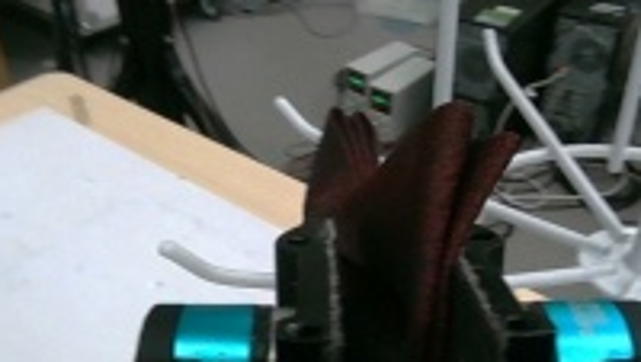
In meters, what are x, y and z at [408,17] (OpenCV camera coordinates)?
(0.313, -0.577, 2.561)

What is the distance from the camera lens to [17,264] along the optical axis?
47.0 cm

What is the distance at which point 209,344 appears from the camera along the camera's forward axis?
0.081 metres

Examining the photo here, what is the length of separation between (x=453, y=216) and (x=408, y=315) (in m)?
0.016

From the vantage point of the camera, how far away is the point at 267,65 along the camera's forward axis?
7.454 feet

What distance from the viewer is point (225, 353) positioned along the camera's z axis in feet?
0.263

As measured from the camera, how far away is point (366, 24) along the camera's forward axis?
252.1cm

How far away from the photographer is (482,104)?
1.647 meters

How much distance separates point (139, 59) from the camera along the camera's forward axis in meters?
1.504

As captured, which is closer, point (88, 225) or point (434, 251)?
point (434, 251)

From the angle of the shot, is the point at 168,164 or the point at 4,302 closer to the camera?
the point at 4,302

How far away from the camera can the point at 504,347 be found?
7.7 cm

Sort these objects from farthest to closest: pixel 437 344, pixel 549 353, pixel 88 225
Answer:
pixel 88 225 > pixel 437 344 > pixel 549 353

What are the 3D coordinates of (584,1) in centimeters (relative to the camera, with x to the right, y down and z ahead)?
(62.1, -41.8, 169.2)

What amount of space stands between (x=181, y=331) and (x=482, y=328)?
0.036 m

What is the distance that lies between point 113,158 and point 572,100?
1.383 metres

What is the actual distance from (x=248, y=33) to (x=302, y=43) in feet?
0.687

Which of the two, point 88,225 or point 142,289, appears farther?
point 88,225

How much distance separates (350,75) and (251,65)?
0.517m

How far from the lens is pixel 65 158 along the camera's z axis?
22.86 inches

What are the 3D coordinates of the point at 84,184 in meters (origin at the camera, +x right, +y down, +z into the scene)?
(-0.185, 0.003, 0.548)

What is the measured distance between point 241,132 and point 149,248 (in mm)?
1467

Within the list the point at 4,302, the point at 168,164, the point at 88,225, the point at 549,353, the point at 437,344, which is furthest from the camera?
the point at 168,164
